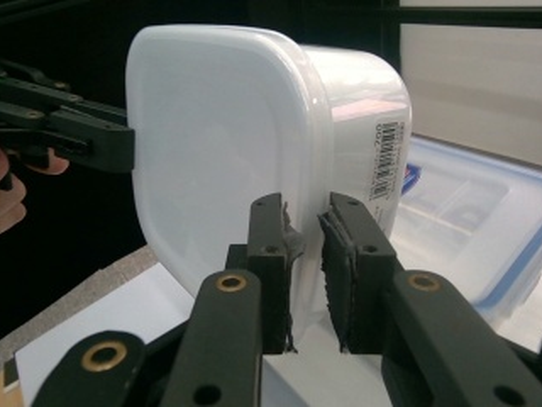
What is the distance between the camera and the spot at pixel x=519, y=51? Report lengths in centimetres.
133.7 centimetres
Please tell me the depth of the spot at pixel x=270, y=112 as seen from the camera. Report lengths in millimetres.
112 millimetres
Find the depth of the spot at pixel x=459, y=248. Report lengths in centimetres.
19.3 centimetres
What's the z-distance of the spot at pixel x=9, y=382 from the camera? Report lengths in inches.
20.2 inches
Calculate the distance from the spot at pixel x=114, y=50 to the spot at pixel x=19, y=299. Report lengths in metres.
0.878 metres
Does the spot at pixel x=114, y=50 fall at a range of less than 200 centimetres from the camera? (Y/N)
Y
